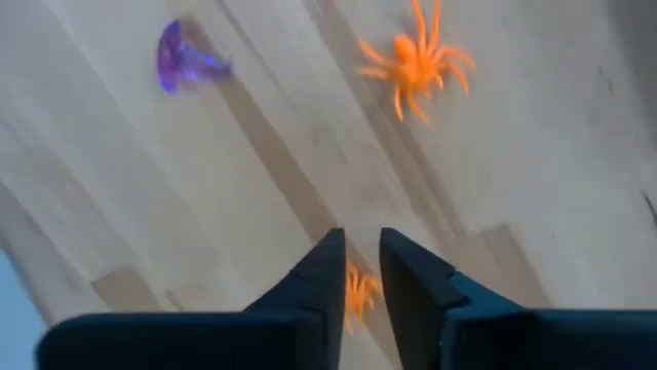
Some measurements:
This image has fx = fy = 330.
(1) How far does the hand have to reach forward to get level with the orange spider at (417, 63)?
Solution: Approx. 13 millimetres.
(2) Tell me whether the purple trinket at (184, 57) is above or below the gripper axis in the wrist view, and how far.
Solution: 57 millimetres up.
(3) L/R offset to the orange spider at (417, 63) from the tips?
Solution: 15 millimetres right.
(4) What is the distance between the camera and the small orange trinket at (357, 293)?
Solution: Approx. 141 millimetres.
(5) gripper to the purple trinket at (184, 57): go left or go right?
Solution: Left.
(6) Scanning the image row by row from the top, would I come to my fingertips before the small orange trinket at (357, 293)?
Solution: Yes.
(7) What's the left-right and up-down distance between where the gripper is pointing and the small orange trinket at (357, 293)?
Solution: 1 millimetre left, 37 millimetres down.
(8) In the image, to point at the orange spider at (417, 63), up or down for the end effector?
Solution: Up.
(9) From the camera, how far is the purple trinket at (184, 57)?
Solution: Approx. 121 millimetres.
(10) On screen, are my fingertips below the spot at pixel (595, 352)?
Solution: No.
